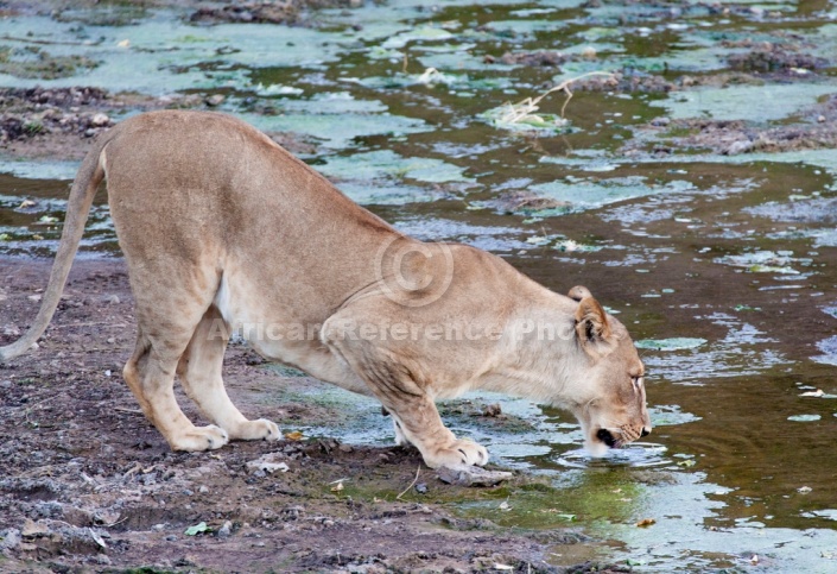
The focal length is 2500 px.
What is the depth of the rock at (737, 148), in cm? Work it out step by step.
Opposite edges: (720, 151), (755, 144)
Actual size ≈ 34.3 cm
Apparent size = sqrt((755 - 720)^2 + (151 - 144)^2) = 36 px
Depth = focal length * actual size / apparent size = 2500 * 34.3 / 36 = 2381.9 cm
